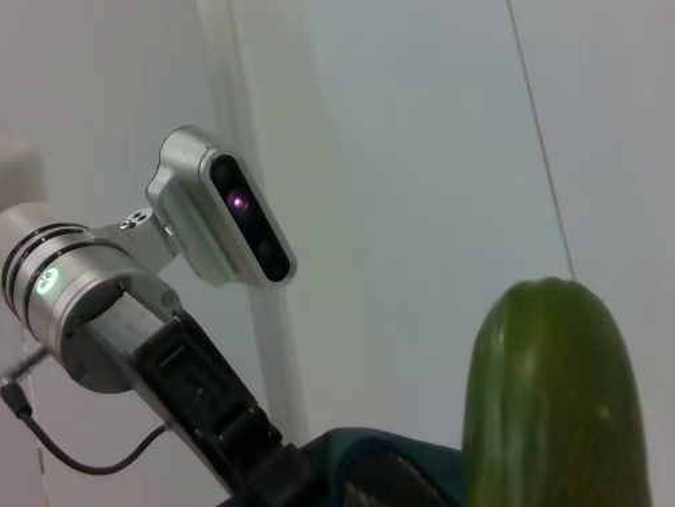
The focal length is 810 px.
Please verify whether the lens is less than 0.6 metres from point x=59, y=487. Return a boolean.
False
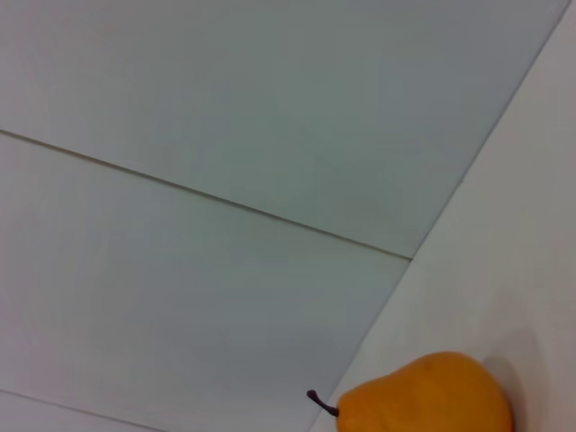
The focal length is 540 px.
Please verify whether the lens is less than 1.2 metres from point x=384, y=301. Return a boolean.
True
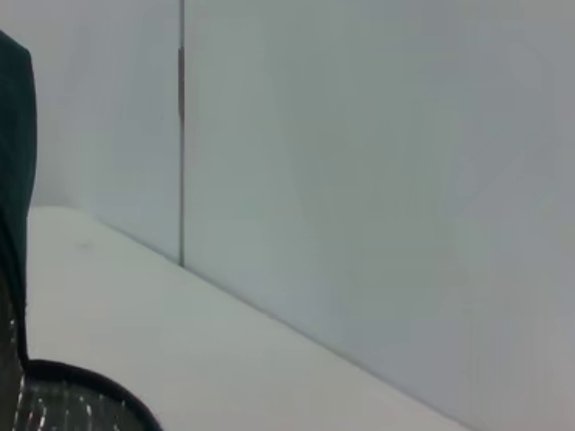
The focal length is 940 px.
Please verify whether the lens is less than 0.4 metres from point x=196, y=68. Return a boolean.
False
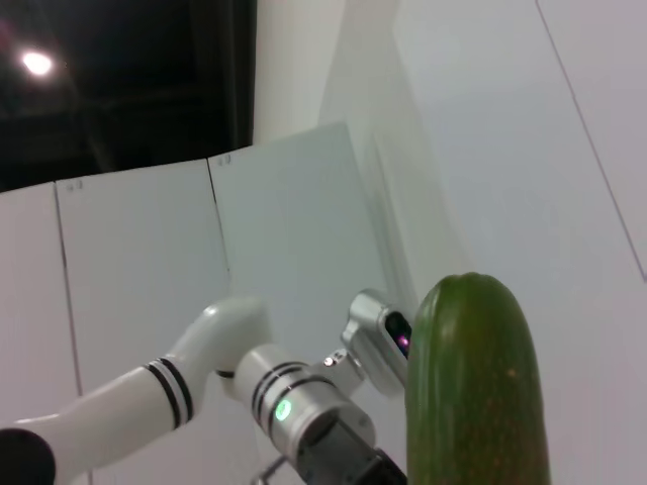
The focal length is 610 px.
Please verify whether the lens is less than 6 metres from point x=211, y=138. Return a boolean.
True
